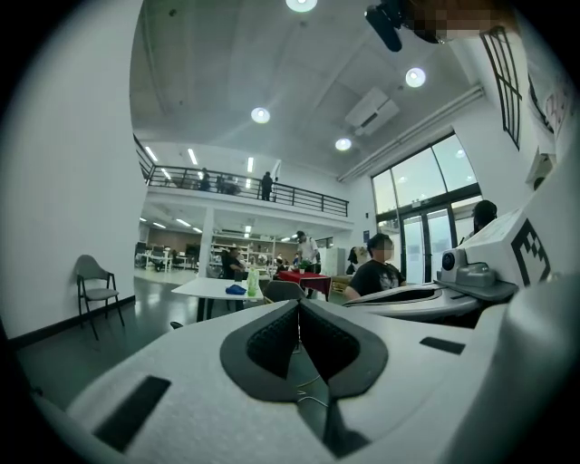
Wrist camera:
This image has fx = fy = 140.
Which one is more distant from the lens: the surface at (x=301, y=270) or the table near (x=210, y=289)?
That would be the surface at (x=301, y=270).
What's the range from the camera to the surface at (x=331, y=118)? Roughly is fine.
Roughly 357 centimeters from the viewpoint.
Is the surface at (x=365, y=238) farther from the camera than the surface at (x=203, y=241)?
yes
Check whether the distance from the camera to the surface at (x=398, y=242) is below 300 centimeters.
no
